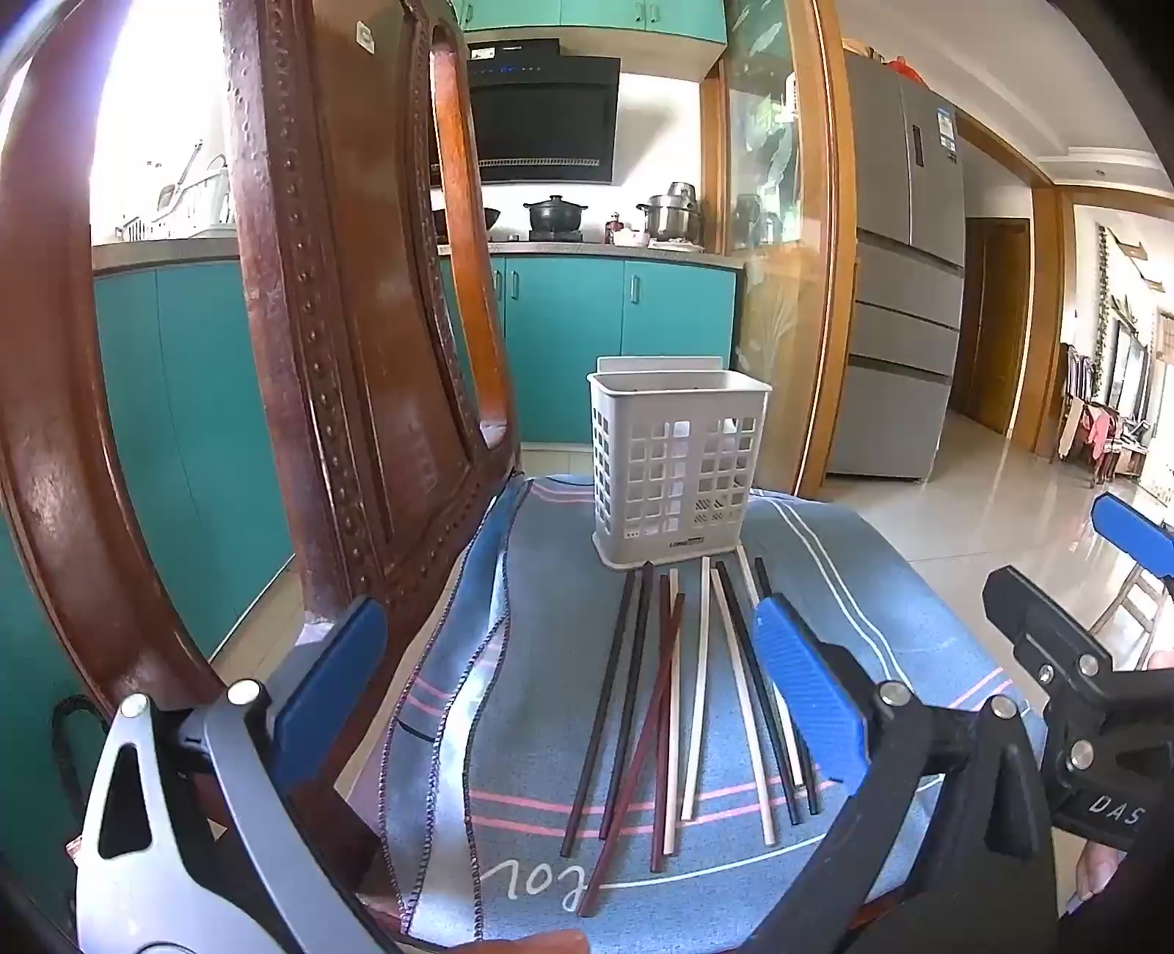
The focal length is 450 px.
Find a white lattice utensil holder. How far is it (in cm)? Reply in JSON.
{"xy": [674, 439], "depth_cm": 29.9}
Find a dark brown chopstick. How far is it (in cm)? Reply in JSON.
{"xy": [629, 577], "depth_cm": 34.6}
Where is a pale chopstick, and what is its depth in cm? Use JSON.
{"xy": [715, 581], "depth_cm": 34.1}
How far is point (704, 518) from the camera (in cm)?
34.2
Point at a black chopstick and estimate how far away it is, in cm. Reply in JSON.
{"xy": [760, 564], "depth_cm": 35.8}
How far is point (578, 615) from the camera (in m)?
0.308
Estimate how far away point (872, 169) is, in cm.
109.1
